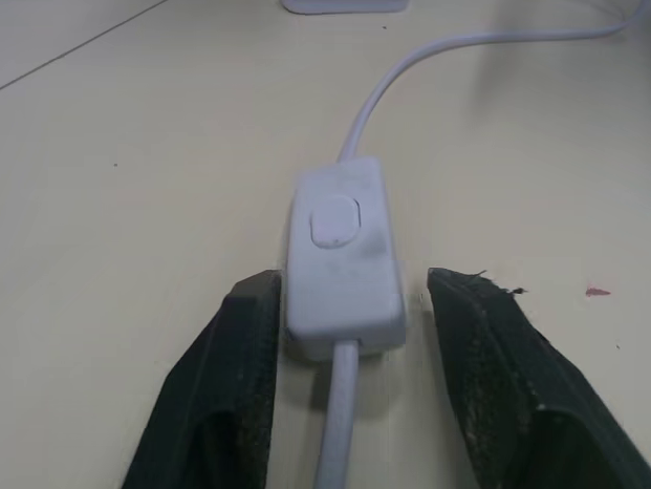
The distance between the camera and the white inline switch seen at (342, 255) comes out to 9.5 cm.
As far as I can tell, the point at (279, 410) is 8.9 cm from the camera.
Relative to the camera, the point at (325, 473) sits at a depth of 7.5 cm.
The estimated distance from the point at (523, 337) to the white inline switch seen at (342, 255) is 4.1 cm.
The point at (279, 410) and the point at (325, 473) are 1.8 cm apart.
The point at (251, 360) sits 6.9 cm from the camera.
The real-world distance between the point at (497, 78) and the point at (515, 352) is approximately 15.0 cm.
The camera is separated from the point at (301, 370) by 9.5 cm.
